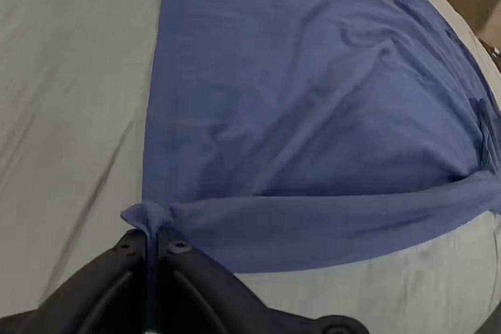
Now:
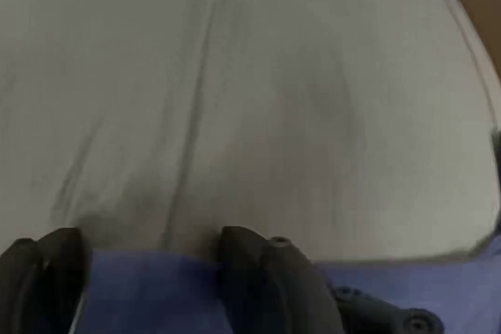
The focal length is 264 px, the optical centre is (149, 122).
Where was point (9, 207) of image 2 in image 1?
[133, 4]
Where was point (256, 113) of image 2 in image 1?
out of view
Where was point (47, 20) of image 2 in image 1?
out of view
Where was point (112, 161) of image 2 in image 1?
out of view
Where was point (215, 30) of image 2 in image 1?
out of view
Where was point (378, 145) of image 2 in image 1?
out of view
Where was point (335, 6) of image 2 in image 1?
out of view
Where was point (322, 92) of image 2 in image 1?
out of view
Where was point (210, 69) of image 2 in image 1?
out of view
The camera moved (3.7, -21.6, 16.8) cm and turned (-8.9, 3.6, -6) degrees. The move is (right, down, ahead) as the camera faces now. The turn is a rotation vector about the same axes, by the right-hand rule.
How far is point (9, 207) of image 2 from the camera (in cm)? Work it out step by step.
In image 1: (133, 4)
Lens distortion: too large to triangulate
Depth ≈ 9.3 cm
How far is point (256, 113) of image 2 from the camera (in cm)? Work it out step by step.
In image 1: out of view, so can't triangulate
Depth ≈ 11.4 cm
